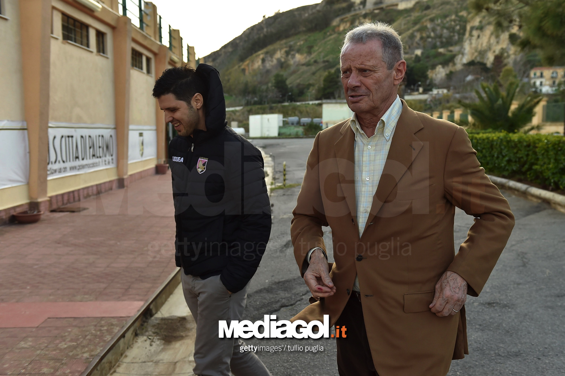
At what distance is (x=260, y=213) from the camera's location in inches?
98.1

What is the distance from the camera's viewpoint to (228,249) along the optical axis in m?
2.51

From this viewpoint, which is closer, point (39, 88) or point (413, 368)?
point (413, 368)

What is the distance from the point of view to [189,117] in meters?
2.50

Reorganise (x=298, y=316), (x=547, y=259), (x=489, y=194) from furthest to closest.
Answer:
(x=547, y=259)
(x=298, y=316)
(x=489, y=194)

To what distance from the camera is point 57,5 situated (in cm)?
1042

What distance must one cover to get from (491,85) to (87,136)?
16.3m

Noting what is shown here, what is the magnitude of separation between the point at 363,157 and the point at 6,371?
292 cm

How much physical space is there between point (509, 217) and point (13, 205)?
950 cm

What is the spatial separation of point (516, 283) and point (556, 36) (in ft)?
25.6

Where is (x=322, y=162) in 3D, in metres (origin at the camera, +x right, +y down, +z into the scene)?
(0.19, -0.12, 2.17)

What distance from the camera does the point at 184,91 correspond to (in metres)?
2.47

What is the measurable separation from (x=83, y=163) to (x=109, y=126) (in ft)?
6.91

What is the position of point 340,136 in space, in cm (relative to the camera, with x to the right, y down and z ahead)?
(28, -25, 216)

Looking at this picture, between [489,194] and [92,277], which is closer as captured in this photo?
[489,194]

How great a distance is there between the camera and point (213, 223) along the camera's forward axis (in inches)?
97.6

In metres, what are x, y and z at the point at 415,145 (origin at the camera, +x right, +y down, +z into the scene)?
(0.56, -0.18, 1.91)

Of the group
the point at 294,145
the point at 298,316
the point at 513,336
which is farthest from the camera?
the point at 294,145

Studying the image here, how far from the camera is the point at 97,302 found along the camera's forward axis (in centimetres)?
455

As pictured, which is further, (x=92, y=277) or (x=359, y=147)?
(x=92, y=277)

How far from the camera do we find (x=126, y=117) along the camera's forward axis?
14.1m

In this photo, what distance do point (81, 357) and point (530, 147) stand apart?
10.5 m

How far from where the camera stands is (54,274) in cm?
562
